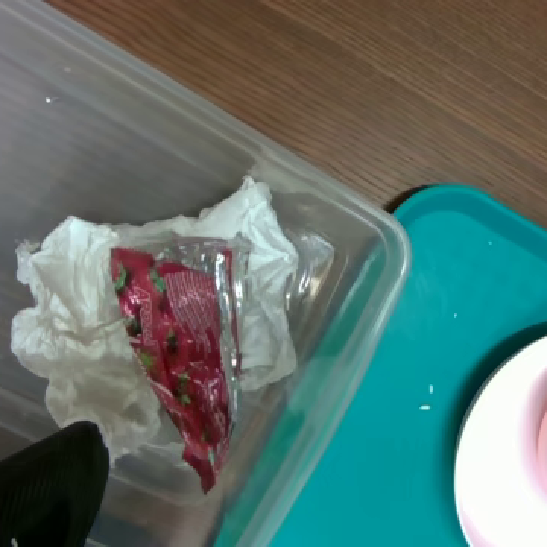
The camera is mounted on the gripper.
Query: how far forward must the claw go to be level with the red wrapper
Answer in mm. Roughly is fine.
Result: 140
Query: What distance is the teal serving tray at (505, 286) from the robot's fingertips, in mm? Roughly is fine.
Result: 259
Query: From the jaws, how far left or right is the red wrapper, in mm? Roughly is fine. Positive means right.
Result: -79
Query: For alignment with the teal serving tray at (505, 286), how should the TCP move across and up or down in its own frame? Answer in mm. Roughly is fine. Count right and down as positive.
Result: [108, 79]
